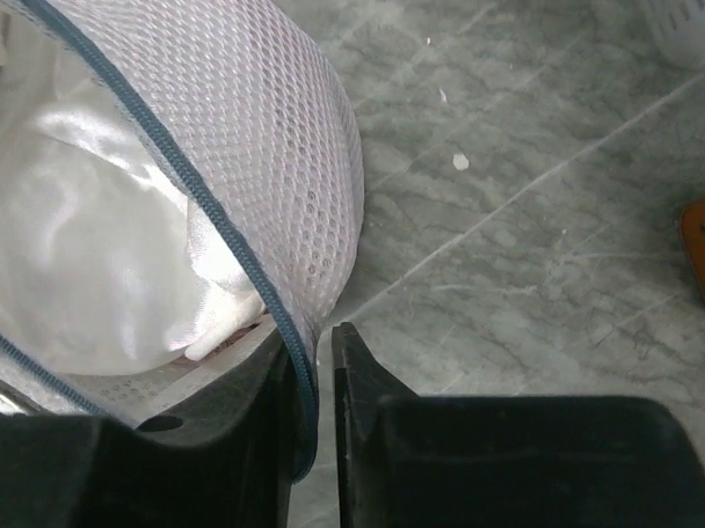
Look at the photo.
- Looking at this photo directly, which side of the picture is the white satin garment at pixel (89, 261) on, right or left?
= left
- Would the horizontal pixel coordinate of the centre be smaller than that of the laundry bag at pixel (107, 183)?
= no
